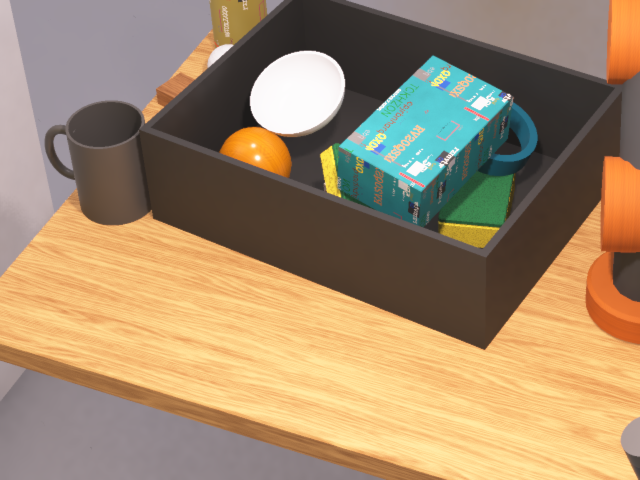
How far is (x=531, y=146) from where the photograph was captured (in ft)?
5.731

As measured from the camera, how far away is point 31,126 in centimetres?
238.1

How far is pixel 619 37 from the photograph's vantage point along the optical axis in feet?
4.984

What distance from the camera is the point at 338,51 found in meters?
1.908

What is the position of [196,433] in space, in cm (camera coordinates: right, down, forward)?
(-17.8, 27.8, 241.5)

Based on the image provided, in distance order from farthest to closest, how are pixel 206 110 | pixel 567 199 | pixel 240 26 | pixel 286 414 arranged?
pixel 240 26
pixel 206 110
pixel 567 199
pixel 286 414

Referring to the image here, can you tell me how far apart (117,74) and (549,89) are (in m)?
1.470

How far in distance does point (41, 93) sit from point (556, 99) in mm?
1503

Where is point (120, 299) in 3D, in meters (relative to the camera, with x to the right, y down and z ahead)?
(-0.202, 0.060, 1.696)

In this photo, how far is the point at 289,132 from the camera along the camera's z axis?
175.4cm

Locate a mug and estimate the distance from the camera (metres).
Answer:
[105,169], 1.733 metres

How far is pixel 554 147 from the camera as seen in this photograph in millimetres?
1812

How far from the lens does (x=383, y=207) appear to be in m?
1.645

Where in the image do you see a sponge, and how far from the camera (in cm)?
[478,209], 170.9 cm

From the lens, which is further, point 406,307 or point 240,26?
point 240,26

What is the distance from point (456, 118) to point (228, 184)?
237mm

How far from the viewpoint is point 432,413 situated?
61.26 inches

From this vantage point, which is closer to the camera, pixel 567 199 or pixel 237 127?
pixel 567 199

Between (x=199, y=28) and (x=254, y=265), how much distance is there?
153.9 cm
